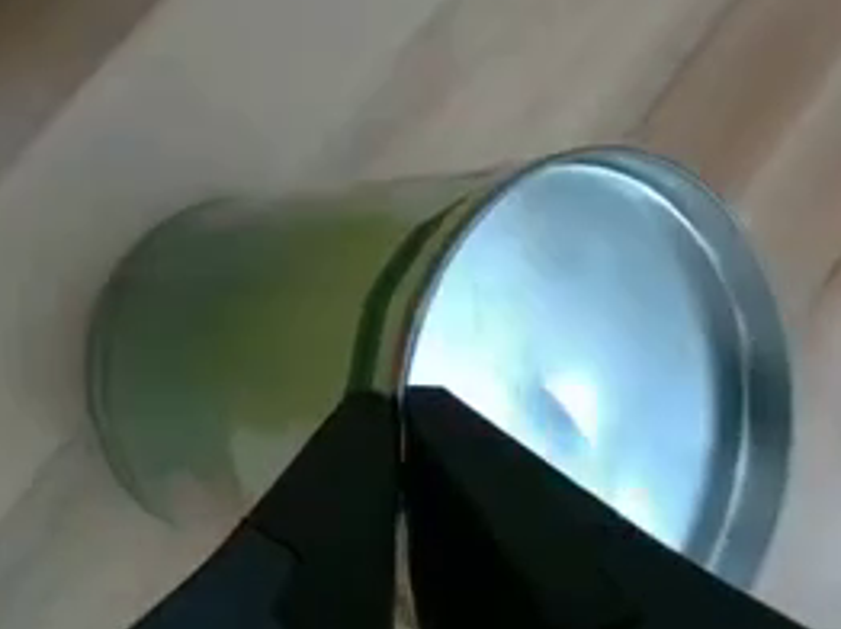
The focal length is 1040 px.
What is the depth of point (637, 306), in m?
0.13
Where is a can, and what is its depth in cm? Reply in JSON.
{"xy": [540, 287], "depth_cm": 12.6}
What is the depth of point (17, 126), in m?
0.20
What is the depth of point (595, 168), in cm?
12.9
